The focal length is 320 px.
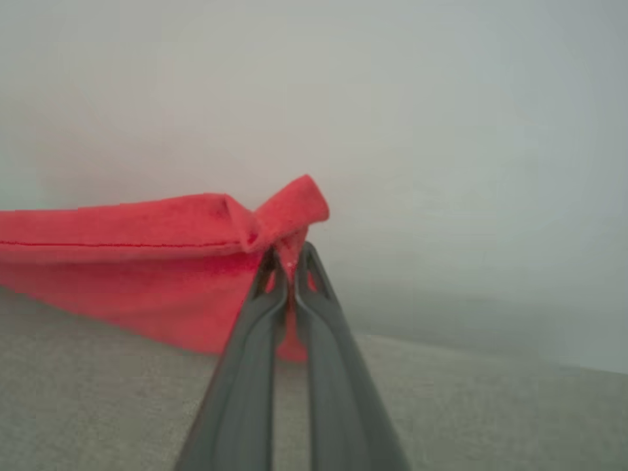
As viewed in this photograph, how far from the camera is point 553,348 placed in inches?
17.23

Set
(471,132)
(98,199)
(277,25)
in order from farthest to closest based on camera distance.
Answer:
(98,199) → (471,132) → (277,25)

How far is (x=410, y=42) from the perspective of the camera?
0.788 feet

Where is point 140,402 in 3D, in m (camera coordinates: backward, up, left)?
(-0.176, -0.097, 0.100)

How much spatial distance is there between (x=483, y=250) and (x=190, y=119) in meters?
0.33

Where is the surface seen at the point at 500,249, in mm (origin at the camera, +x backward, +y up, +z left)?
(-352, -15, -194)

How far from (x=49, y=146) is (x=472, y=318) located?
0.55m

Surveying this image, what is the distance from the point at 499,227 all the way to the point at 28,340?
0.41m

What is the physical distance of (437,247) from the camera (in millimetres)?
360

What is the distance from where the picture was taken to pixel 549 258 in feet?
1.15

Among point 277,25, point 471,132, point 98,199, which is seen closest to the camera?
point 277,25

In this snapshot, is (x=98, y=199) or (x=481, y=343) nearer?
(x=98, y=199)

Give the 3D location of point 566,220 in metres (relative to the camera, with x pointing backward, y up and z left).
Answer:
(-0.320, 0.015, -0.239)

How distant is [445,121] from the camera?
0.900 ft

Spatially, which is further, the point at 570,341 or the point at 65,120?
the point at 570,341

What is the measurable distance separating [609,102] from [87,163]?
49.1 cm

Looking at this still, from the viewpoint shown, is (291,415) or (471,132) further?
(471,132)

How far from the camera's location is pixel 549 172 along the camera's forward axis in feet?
0.96

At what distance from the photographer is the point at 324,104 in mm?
276

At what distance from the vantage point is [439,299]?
16.14 inches

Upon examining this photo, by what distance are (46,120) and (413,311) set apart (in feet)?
1.59

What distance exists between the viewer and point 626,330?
0.40m

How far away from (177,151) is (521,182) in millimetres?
330
